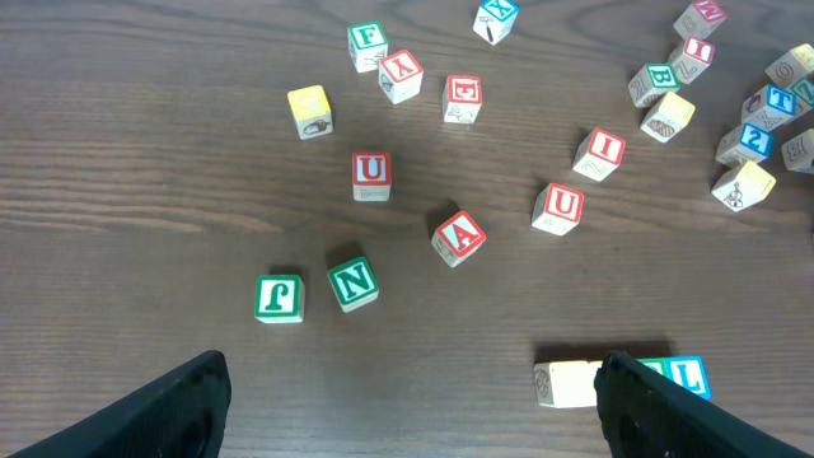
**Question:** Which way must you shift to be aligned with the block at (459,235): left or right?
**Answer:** Confirmed: right.

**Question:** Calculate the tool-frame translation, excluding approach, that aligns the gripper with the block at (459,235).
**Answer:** You'd move 3.9 centimeters right and 7.5 centimeters down.

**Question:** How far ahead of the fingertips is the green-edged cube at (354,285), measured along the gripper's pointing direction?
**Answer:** 18.3 centimeters in the pointing direction.

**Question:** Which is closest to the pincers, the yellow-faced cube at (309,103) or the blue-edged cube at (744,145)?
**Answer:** The closer one is the yellow-faced cube.

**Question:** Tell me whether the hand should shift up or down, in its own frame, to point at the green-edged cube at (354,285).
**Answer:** Move down.

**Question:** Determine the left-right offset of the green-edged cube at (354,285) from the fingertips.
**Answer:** Should be 4.0 centimeters left.

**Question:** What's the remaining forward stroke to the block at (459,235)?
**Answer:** Approx. 21.9 centimeters.

